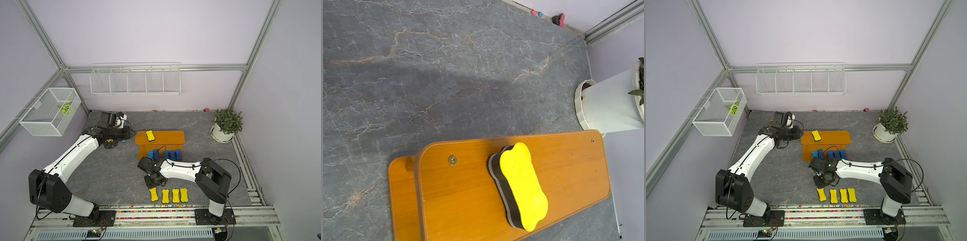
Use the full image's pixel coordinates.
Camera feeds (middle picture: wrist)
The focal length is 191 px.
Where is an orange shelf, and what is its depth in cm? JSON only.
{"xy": [461, 201], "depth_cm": 15.7}
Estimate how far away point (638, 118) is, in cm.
43.3
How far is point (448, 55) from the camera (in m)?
0.342
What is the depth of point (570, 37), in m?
0.577
